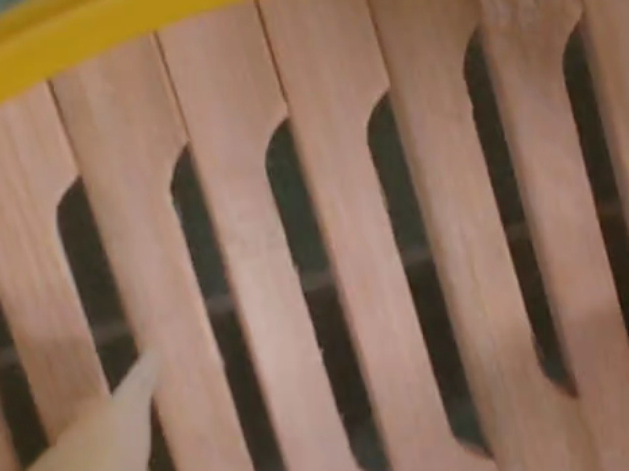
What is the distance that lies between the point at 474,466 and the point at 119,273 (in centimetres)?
5.7

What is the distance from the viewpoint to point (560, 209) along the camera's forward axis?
17.0 cm

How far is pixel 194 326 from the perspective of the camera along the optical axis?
0.537 feet

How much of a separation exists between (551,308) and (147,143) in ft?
0.202

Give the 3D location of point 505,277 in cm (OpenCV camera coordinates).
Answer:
(2.7, 0.6, 17.0)

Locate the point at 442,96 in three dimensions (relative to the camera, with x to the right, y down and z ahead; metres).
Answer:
(0.018, -0.019, 0.167)

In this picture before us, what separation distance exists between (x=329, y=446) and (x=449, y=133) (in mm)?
46

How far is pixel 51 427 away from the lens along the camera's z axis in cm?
16.1

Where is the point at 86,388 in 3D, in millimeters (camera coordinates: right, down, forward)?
(-30, 20, 161)

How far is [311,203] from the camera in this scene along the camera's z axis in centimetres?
16.7

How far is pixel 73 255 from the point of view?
0.165 metres

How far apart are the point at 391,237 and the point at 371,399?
2.3 cm

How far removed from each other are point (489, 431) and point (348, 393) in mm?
21

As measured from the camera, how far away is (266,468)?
170 millimetres

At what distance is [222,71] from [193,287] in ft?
0.096

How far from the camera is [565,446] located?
0.175 metres

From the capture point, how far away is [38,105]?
0.507 ft

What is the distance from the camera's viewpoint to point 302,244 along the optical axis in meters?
0.171
